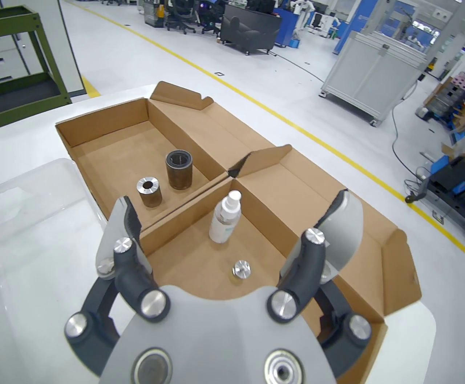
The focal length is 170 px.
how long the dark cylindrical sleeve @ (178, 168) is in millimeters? 84 millimeters
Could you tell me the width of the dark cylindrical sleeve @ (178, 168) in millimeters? 48 millimeters
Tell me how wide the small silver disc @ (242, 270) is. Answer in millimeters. 27 millimeters
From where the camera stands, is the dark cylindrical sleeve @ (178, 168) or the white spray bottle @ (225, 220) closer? The white spray bottle
